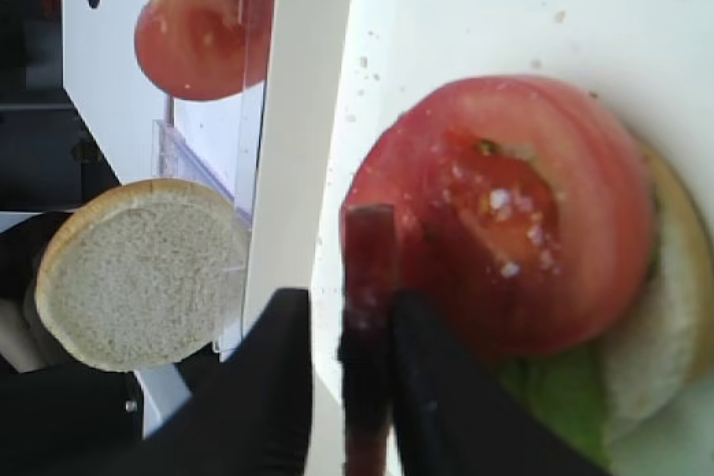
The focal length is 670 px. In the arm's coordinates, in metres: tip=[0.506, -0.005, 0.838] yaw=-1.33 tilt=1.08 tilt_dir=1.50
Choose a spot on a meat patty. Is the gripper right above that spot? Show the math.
Meat patty: pixel (369, 258)
Where the gripper would land: (496, 311)
Gap right in the picture ≈ 0.008 m, after correcting for the viewing angle (in raw pixels, the point is left of the landing spot)
Gap up in the picture ≈ 0.017 m
Picture right, in the arm's axes = (cos(yaw), sin(yaw)) = (cos(-1.33), sin(-1.33)) = (0.238, -0.971)
Picture up, in the arm's axes = (-sin(yaw), cos(yaw)) = (0.971, 0.238)
Move = gap right × picture right + gap up × picture up = 0.008 × (0.238, -0.971) + 0.017 × (0.971, 0.238) = (0.018, -0.004) m
New position = tip + move = (0.506, -0.005) + (0.018, -0.004) = (0.524, -0.009) m
Length of the move = √(0.018² + (-0.004)²) = 0.018 m
Lined up (within 0.02 m)? 0.018 < 0.02, so yes
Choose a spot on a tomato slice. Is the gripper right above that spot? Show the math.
Tomato slice: pixel (557, 211)
Where the gripper would land: (496, 311)
Gap right in the picture ≈ 0.014 m
Gap up in the picture ≈ 0.022 m
Picture right, in the arm's axes = (cos(yaw), sin(yaw)) = (cos(-1.33), sin(-1.33)) = (0.238, -0.971)
Picture up, in the arm's axes = (-sin(yaw), cos(yaw)) = (0.971, 0.238)
Move = gap right × picture right + gap up × picture up = 0.014 × (0.238, -0.971) + 0.022 × (0.971, 0.238) = (0.025, -0.008) m
New position = tip + move = (0.506, -0.005) + (0.025, -0.008) = (0.531, -0.013) m
Length of the move = √(0.025² + (-0.008)²) = 0.026 m
Lined up (within 0.02 m)? 0.026 ≥ 0.02, so no
